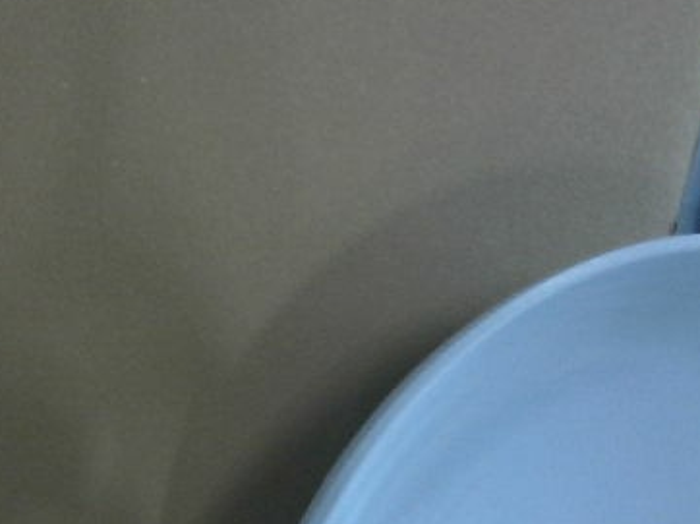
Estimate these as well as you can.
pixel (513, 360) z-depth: 18 cm.
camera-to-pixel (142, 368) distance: 16 cm.
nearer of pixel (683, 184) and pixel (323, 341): Pixel (323, 341).
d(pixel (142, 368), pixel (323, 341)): 4 cm.
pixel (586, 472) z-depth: 20 cm.
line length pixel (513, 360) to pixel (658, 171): 6 cm.
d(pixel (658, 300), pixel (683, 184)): 4 cm.
